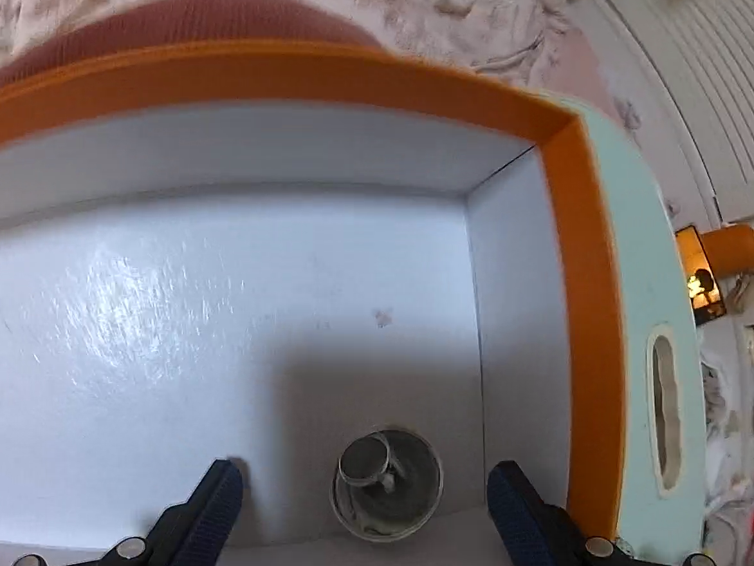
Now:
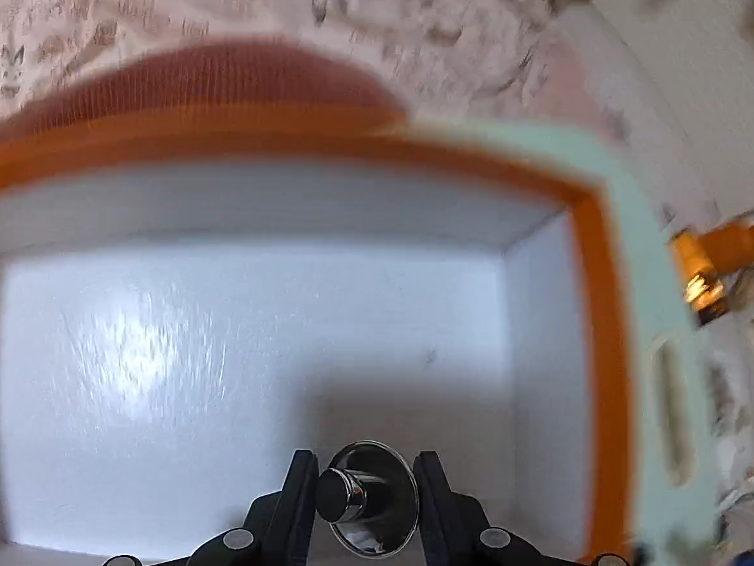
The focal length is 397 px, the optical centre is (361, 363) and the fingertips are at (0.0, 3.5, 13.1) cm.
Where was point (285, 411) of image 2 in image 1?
[240, 387]
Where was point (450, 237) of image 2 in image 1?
[414, 185]
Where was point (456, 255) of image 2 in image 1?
[419, 205]
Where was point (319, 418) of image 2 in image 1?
[273, 395]
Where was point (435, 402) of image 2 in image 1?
[400, 378]
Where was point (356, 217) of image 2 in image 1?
[332, 167]
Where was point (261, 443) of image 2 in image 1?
[214, 424]
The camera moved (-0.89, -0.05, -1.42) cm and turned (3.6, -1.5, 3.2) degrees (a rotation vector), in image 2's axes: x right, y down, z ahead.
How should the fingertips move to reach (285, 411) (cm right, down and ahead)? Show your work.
Match in image 1: (240, 387)
Lens distortion: too large to triangulate
Depth ~ 14.3 cm
Right of the camera = (x - centre x) * depth / focal length = (285 - 361) * 14.3 / 397 = -2.7 cm
Down from the camera = (y - centre y) * depth / focal length = (411 - 363) * 14.3 / 397 = 1.7 cm
From the fingertips = (right, down, depth) - fingertips = (-2.7, 1.7, 14.3) - (0.0, 3.5, 13.1) = (-2.7, -1.8, 1.2) cm
Between the fingers? no
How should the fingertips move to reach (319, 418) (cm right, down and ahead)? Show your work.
Match in image 1: (273, 395)
Lens distortion: small
Corrected for the turn = (273, 395) rotated by (-3.6, 1.5, -3.2) degrees = (286, 425)
Disparity in x = 286 - 319 = -33 px
Pixels from centre = 286 - 361 = -75 px
Depth = (focal length * move right - pixels from centre * move ahead) / disparity = (397 * (-0.89) - (-75) * (-1.42)) / (-33) = (-353.33 - 106.5) / (-33) = -459.83 / (-33) = 13.9 cm
Right of the camera = (x - centre x) * depth / focal length = (319 - 361) * 13.9 / 397 = -1.5 cm
Down from the camera = (y - centre y) * depth / focal length = (418 - 363) * 13.9 / 397 = 1.9 cm
From the fingertips = (right, down, depth) - fingertips = (-1.5, 1.9, 13.9) - (0.0, 3.5, 13.1) = (-1.5, -1.6, 0.8) cm
Between the fingers? maybe
